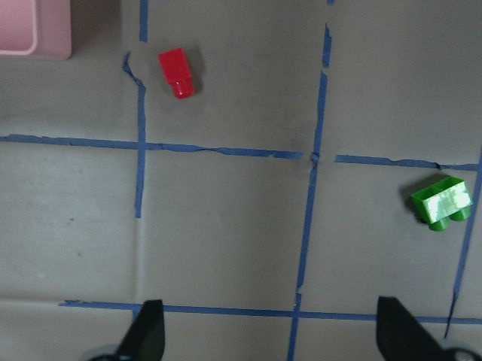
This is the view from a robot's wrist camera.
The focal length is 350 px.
Prompt: How much approach distance remains between the fingertips and the red block located at (173, 60)?
A. 7.7 centimeters
B. 14.9 centimeters
C. 28.7 centimeters
Response: C

Prompt: Operator question: is the red block located at (173, 60) on the right of the gripper?
A. No
B. Yes
Response: A

